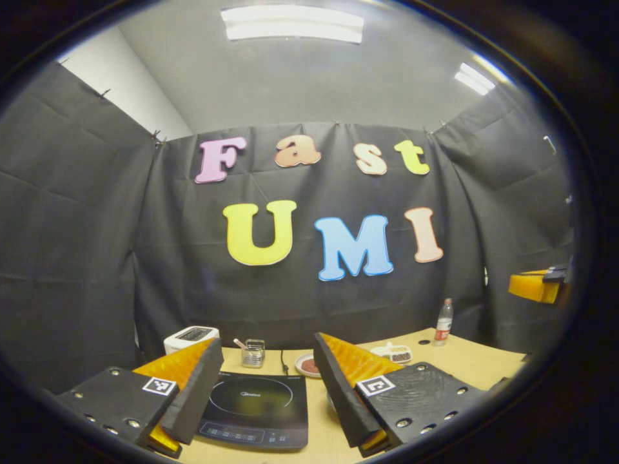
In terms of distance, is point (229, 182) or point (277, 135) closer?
point (229, 182)

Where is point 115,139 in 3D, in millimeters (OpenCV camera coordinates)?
(-1054, -634, 654)

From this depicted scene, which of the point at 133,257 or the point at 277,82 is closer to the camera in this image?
the point at 133,257

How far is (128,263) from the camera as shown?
711 millimetres

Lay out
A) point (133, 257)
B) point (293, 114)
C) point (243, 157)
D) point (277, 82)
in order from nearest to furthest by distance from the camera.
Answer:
point (133, 257), point (243, 157), point (277, 82), point (293, 114)

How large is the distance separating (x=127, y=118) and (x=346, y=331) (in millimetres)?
1904

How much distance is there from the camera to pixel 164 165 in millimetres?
994

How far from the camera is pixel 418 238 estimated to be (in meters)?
1.010

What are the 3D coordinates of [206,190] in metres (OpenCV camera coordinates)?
(-0.541, -0.260, 0.981)

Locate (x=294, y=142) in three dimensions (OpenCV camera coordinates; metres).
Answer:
(-0.064, -0.603, 1.122)

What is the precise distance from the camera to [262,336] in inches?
32.54

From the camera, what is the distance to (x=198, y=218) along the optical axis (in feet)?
3.046

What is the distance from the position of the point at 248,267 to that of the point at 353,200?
0.642m

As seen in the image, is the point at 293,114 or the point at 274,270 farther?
the point at 293,114

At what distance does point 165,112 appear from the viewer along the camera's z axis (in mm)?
1480

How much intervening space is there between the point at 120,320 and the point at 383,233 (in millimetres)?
1371

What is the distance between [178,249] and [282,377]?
825 millimetres

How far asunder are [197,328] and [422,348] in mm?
946

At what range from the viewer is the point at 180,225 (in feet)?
2.982

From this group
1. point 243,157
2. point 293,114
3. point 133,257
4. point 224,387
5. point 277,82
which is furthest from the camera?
point 293,114

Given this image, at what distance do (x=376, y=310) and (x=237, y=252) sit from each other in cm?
73.8

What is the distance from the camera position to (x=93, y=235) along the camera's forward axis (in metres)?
0.522

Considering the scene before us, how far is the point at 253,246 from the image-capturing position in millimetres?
921
